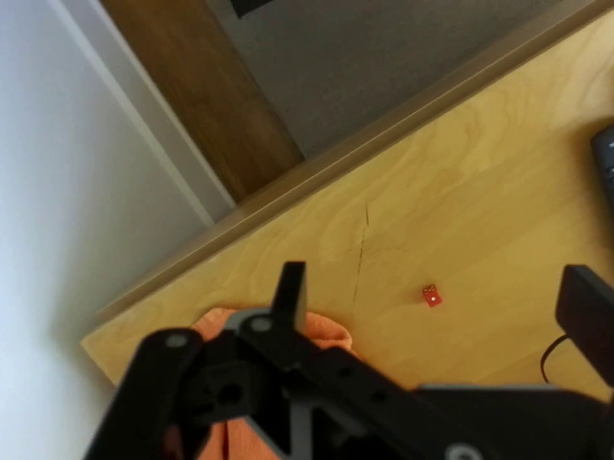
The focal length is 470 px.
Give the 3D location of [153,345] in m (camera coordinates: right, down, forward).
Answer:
(-0.034, 0.026, 0.107)

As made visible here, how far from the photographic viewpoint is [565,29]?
1.329ft

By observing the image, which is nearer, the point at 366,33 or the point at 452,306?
the point at 452,306

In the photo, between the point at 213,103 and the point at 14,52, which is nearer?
the point at 14,52

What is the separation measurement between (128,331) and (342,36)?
89.8cm

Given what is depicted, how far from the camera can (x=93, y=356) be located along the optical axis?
534mm

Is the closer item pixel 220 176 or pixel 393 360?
pixel 393 360

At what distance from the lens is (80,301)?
1.972 ft

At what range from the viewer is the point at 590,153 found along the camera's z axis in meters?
0.418

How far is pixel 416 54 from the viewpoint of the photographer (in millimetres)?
1135

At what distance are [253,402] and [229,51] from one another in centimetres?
119.4

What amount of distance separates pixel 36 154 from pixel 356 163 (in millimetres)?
473

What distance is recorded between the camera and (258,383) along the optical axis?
0.116 m

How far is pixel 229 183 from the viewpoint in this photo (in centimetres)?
128.5

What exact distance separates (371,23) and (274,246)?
0.852 m

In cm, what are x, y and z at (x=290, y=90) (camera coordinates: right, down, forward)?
(-4.1, -35.5, 119.9)

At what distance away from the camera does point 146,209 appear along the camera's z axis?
860 mm
